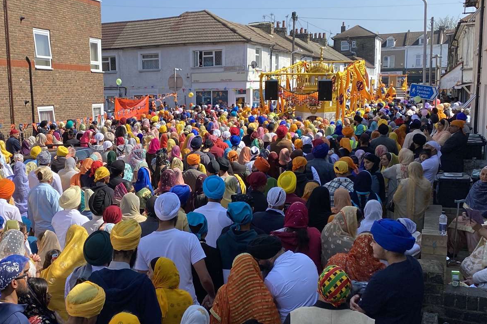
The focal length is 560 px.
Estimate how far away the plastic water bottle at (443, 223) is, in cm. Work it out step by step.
Edge pixels: (443, 211), (442, 235)
Real size ≈ 25.3 cm
Size in the image = sqrt((443 - 442)^2 + (235 - 211)^2) = 24 px
Depth = focal length * real size / size in the image = 560 * 25.3 / 24 = 590.3 cm
